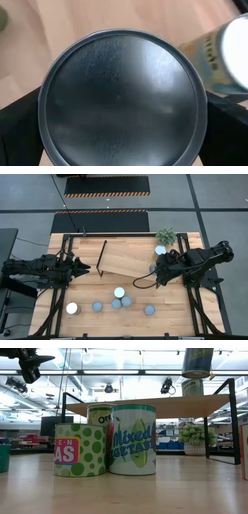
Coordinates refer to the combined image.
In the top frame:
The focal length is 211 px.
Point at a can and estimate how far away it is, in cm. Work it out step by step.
Location: (123, 98)
Endpoints: (39, 100), (207, 100)
Size in the image = 207 − 39 = 168 px
Actual size ≈ 6.6 cm
Depth = focal length × actual size / size in the image = 211 × 6.6 / 168 = 8.3 cm
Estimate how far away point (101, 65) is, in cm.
8.3
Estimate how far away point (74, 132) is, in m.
0.080
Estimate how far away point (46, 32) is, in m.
0.250
